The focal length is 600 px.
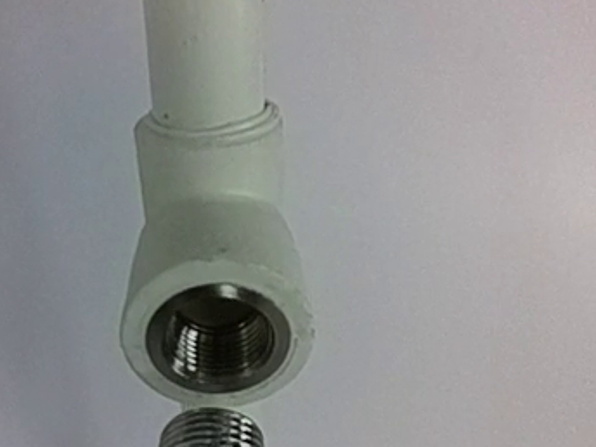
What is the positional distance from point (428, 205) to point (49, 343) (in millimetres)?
373

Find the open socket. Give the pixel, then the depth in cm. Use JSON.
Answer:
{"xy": [217, 342], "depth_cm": 11.9}

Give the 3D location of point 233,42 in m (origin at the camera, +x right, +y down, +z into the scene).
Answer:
(-0.012, -0.036, 0.116)

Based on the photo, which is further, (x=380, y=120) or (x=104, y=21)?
(x=380, y=120)

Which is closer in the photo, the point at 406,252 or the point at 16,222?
the point at 16,222

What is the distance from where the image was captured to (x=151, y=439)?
52.5 cm

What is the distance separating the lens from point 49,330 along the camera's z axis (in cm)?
49.3

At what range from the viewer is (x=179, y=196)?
12.3 centimetres

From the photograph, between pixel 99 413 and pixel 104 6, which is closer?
pixel 104 6

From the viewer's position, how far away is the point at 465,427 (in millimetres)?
599

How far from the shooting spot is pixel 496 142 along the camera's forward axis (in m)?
0.568

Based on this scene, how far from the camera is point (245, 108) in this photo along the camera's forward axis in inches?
4.87

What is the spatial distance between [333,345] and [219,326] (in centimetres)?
44.8

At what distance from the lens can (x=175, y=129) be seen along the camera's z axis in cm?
12.2

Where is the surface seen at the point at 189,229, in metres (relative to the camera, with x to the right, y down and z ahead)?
(-0.021, 0.001, 0.115)

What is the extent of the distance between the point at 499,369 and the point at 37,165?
0.499 meters

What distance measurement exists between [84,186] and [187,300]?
410 millimetres

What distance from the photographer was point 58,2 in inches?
18.21
